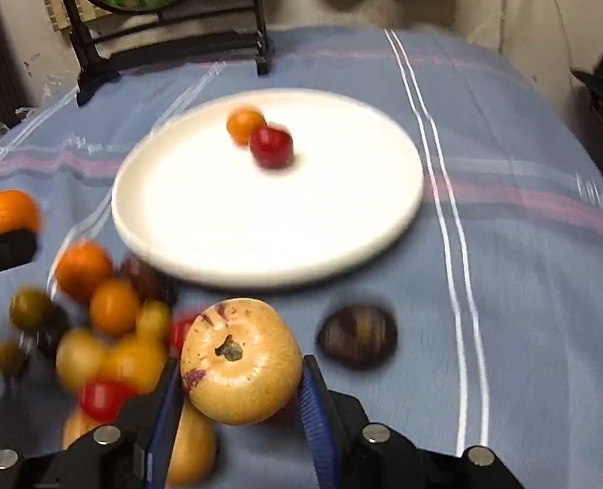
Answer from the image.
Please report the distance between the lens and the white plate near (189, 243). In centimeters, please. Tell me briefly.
Maybe 26.0 cm.
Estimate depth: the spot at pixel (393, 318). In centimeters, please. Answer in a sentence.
It's 19.3 cm away.
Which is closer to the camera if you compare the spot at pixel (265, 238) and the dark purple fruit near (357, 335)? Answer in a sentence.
The dark purple fruit near (357, 335) is closest.
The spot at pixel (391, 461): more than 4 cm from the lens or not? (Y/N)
Y
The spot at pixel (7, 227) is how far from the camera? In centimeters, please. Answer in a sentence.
I'd estimate 13.1 cm.
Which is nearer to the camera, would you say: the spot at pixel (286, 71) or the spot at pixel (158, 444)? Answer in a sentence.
The spot at pixel (158, 444) is nearer.
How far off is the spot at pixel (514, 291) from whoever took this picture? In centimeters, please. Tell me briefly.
21.9 cm from the camera.
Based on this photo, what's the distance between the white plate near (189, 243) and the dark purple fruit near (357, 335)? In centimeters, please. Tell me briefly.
Best guess: 14.4 cm.
